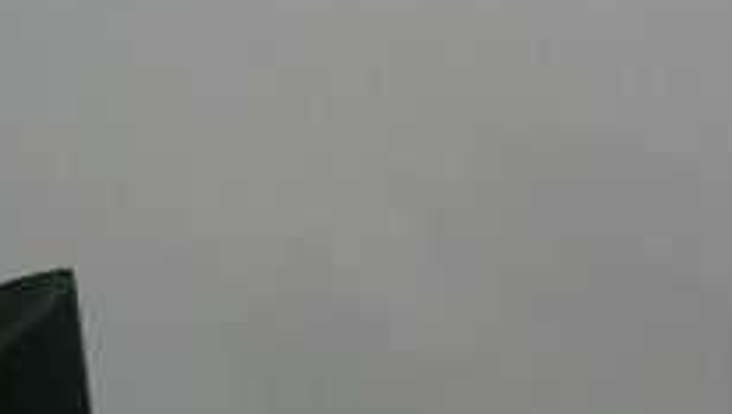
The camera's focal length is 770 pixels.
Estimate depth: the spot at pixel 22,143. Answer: 28.4 cm from the camera.
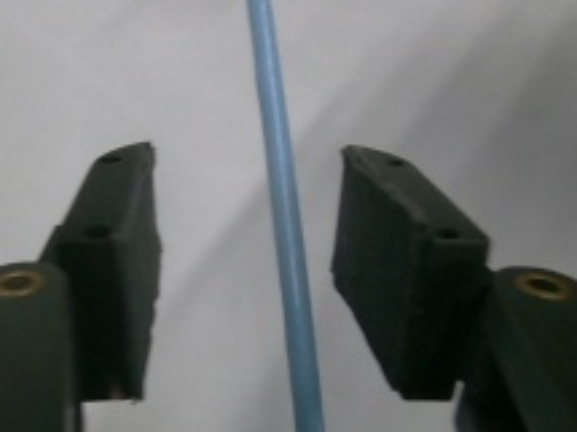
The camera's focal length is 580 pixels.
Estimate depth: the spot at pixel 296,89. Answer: 21.2 cm from the camera.
